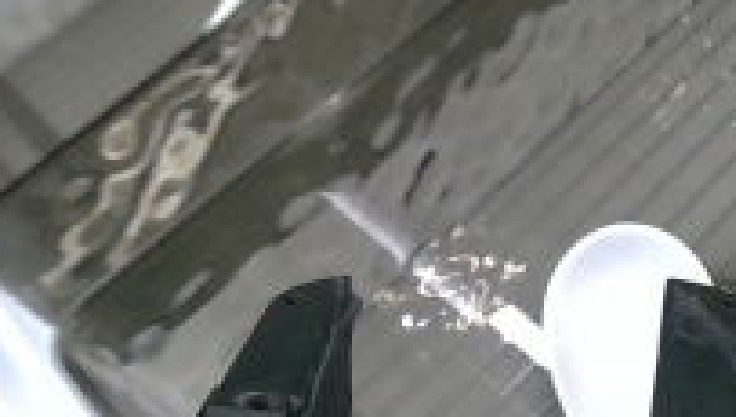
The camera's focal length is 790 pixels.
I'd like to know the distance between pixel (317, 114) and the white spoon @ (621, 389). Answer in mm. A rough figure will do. Roughly 114 millimeters
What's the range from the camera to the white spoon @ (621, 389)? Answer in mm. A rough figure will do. Roughly 182 millimeters
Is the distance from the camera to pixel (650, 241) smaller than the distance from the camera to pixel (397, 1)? Yes
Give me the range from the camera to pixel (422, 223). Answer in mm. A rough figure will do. Roughly 239 millimeters
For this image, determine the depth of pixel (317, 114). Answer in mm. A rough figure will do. Roughly 233 millimeters
